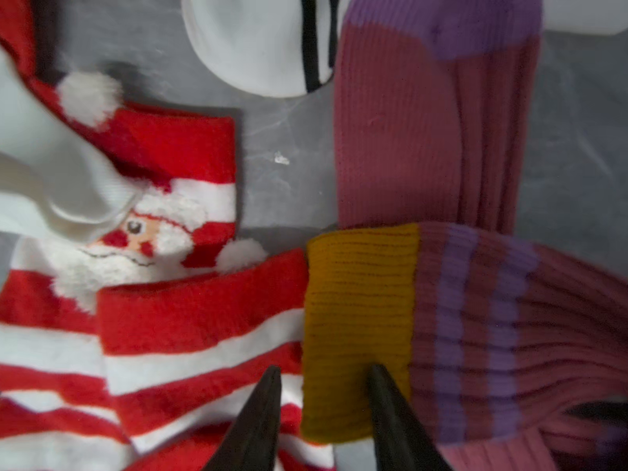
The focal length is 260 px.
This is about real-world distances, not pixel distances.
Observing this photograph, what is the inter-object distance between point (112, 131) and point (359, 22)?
0.292 ft

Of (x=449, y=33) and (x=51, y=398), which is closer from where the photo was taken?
(x=449, y=33)

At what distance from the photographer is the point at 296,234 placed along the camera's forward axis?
0.108 metres

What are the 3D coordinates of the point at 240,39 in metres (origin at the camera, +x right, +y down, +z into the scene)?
(-0.026, -0.064, 0.091)

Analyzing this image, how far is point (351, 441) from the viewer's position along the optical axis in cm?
8.7

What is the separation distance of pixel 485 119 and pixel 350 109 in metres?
0.048

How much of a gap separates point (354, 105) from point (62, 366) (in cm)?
13.5

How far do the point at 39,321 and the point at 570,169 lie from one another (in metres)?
0.208

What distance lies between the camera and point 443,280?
9.0cm

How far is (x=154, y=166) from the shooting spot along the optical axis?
0.098m

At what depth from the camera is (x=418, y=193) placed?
92 millimetres

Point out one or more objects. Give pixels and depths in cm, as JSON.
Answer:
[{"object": "maroon-purple sock", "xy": [521, 334], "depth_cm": 9.5}, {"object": "red-and-white striped sock", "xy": [181, 350], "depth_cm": 9.3}]

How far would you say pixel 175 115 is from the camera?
9.8 centimetres

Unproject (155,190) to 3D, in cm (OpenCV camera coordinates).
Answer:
(-5.8, -1.6, 9.7)

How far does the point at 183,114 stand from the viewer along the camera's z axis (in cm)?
9.9

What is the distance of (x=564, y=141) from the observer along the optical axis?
0.327ft
